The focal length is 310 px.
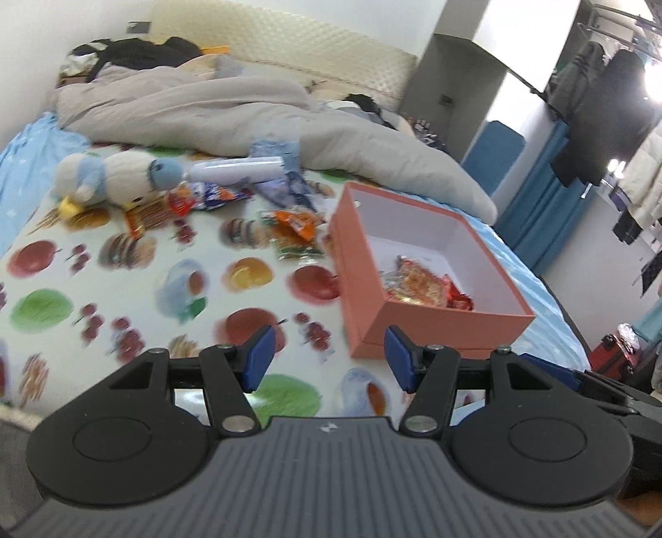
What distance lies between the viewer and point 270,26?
1500mm

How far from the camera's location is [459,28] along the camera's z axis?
1.433 metres

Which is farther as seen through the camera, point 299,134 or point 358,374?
point 299,134

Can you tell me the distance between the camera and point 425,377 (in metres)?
0.083

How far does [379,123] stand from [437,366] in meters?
1.522

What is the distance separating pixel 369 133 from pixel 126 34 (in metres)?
1.913

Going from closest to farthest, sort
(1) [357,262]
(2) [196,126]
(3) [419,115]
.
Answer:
(1) [357,262] → (2) [196,126] → (3) [419,115]

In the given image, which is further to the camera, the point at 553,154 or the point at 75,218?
the point at 553,154

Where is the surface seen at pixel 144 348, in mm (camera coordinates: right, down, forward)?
(-232, 109, 322)

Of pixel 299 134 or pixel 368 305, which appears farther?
pixel 299 134

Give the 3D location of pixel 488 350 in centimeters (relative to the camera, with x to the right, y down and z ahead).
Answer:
(27.5, 15.7, 47.5)

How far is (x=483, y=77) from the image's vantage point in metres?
1.700

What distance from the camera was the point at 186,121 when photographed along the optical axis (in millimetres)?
687

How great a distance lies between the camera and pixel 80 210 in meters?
0.425

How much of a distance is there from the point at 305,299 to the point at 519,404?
44.6 cm

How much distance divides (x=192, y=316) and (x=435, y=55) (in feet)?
7.514

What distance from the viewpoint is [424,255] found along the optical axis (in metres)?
0.722

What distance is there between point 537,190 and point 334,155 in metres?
2.065

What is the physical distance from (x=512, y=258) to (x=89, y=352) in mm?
1102

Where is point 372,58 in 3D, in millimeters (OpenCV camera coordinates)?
(281, -1363, 1764)

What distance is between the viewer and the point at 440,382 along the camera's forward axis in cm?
7.8

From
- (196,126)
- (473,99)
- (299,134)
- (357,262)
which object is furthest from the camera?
(473,99)

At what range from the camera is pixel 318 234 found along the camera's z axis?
25.60 inches
